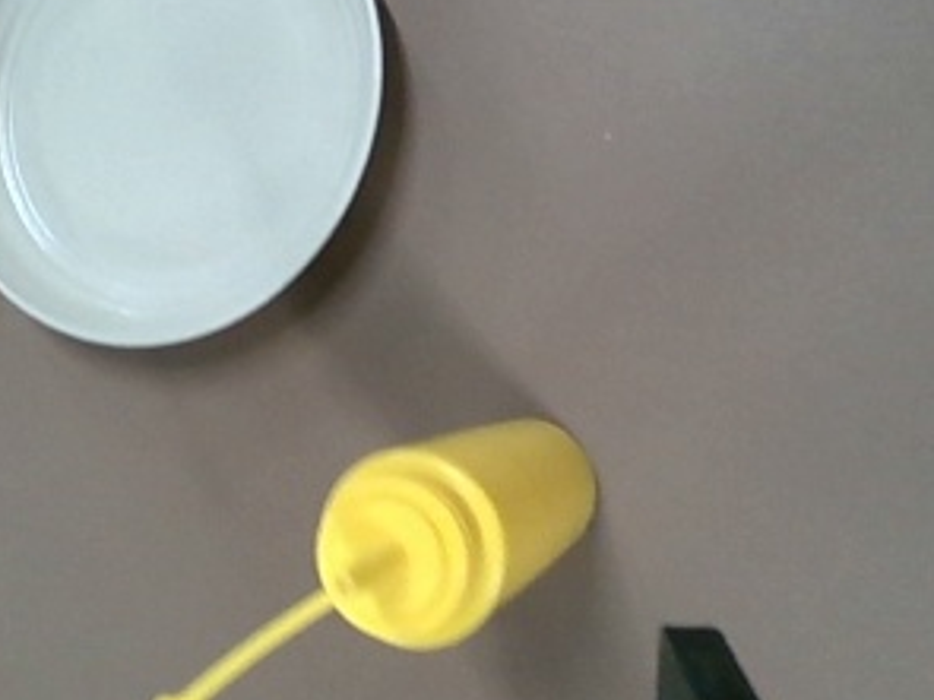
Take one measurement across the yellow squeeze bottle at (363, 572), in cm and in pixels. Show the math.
Actual span ≈ 3.8 cm
Edges: (334, 489), (388, 641)
Apparent span = √((388 − 334)² + (641 − 489)²) = 161 px
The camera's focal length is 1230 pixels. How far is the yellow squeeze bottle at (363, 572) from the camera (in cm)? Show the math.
Distance = focal length × actual span / apparent span = 1230 × 3.8 / 161 = 29.0 cm
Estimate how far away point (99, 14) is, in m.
0.502
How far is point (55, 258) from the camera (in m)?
0.491
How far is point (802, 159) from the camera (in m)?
0.408
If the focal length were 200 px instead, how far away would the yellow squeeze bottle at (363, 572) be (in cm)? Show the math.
Distance = focal length × actual span / apparent span = 200 × 3.8 / 161 = 4.7 cm
